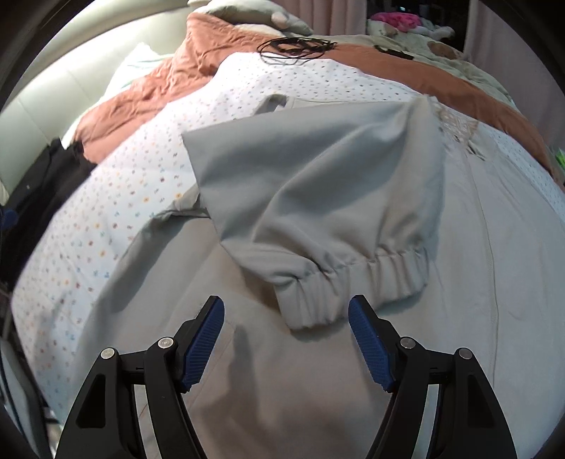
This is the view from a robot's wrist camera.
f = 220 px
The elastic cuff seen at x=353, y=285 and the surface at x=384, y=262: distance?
2.4 centimetres.
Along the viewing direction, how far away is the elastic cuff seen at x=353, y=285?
12.5 centimetres.
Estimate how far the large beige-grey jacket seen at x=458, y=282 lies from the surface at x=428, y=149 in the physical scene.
11.1 centimetres.
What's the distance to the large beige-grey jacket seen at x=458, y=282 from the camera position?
14.0 centimetres.
